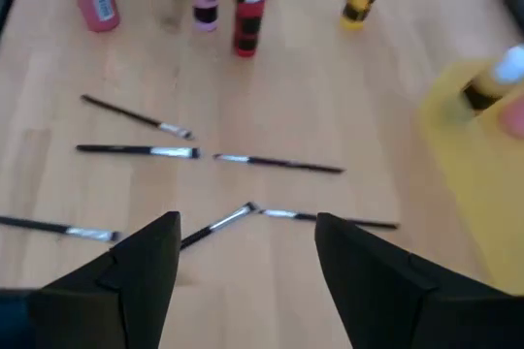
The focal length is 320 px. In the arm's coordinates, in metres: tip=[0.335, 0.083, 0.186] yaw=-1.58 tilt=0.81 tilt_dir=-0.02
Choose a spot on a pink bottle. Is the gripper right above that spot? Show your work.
Pink bottle: at (105, 19)
Spot straight below the gripper: (231, 287)
Offset right in the picture ≈ -0.161 m
Offset up in the picture ≈ 0.323 m
Picture right, in the arm's axes = (cos(yaw), sin(yaw)) = (cos(-1.58), sin(-1.58)) = (-0.009, -1.000)
Picture up, in the arm's axes = (-sin(yaw), cos(yaw)) = (1.000, -0.009)
Move = offset right * picture right + offset up * picture up = -0.161 * (-0.009, -1.000) + 0.323 * (1.000, -0.009) = (0.324, 0.158) m
New position = tip + move = (0.335, 0.083) + (0.324, 0.158) = (0.659, 0.241) m
Distance to move = sqrt(0.324^2 + 0.158^2) = 0.360 m
Lined up (within 0.02 m)? 0.360 >= 0.02, so no
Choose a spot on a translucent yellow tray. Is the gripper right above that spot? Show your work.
Translucent yellow tray: at (485, 159)
Spot straight below the gripper: (231, 287)
Offset right in the picture ≈ 0.292 m
Offset up in the picture ≈ 0.139 m
Picture right, in the arm's axes = (cos(yaw), sin(yaw)) = (cos(-1.58), sin(-1.58)) = (-0.009, -1.000)
Picture up, in the arm's axes = (-sin(yaw), cos(yaw)) = (1.000, -0.009)
Move = offset right * picture right + offset up * picture up = 0.292 * (-0.009, -1.000) + 0.139 * (1.000, -0.009) = (0.136, -0.293) m
New position = tip + move = (0.335, 0.083) + (0.136, -0.293) = (0.471, -0.210) m
Distance to move = sqrt(0.136^2 + (-0.293)^2) = 0.323 m
Lined up (within 0.02 m)? 0.323 >= 0.02, so no
